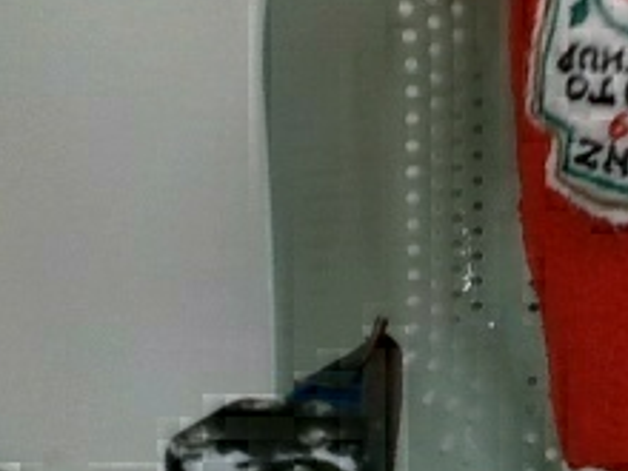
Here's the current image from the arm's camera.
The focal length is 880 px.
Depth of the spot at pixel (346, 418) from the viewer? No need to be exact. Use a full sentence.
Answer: The range from the camera to the spot at pixel (346, 418) is 12 cm.
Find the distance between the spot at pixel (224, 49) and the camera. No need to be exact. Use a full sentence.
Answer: The range from the camera to the spot at pixel (224, 49) is 24 cm.
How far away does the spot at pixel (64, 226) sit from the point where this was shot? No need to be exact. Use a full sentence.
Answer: The distance between the lens and the spot at pixel (64, 226) is 24 cm.
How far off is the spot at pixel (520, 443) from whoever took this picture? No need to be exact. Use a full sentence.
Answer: The scene depth at the spot at pixel (520, 443) is 23 cm.
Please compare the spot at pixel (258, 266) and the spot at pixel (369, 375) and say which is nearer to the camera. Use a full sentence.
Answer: Comparing the spot at pixel (258, 266) with the spot at pixel (369, 375), the nearer to the camera is the spot at pixel (369, 375).
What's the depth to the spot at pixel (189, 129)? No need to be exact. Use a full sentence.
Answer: The range from the camera to the spot at pixel (189, 129) is 24 cm.
